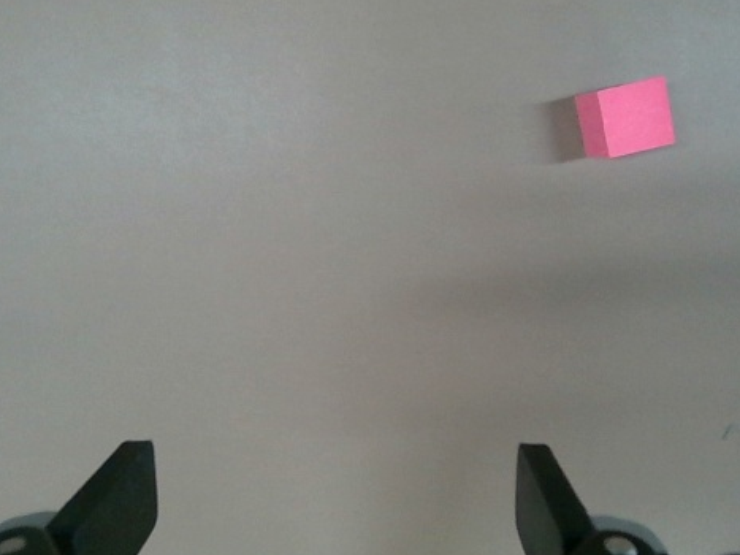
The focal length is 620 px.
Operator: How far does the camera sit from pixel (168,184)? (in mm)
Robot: 591
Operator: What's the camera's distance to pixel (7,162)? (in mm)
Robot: 587
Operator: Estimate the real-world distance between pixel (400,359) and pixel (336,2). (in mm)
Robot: 350
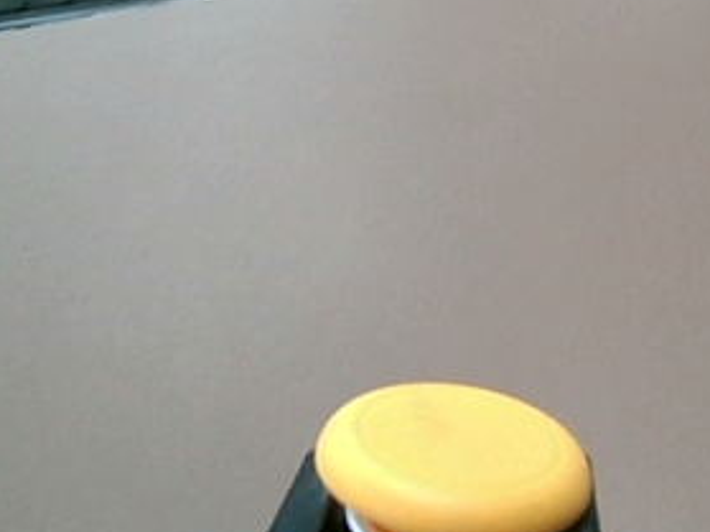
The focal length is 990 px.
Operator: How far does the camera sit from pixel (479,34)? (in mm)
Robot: 526
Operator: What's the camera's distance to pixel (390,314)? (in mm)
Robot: 361
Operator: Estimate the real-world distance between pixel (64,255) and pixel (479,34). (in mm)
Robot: 242
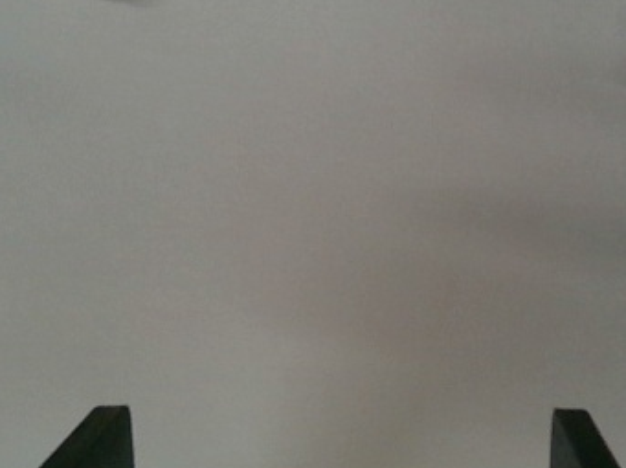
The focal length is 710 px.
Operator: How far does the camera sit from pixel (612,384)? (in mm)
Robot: 604
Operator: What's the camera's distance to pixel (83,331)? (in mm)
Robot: 655
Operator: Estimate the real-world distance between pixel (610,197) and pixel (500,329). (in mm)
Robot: 145
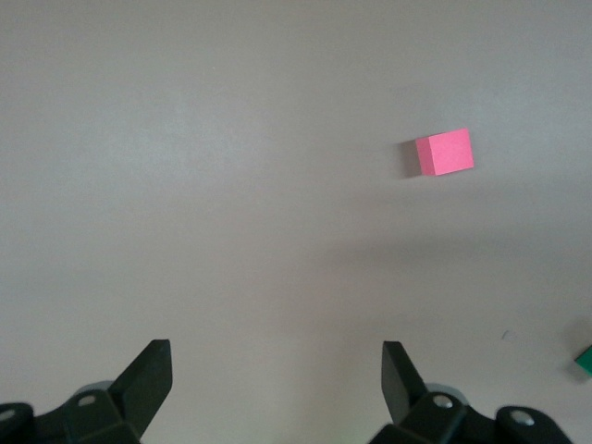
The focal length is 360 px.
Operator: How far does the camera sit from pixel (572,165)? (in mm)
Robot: 589
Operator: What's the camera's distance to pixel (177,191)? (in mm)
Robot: 595
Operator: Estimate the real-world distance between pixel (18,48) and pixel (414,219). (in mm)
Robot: 689
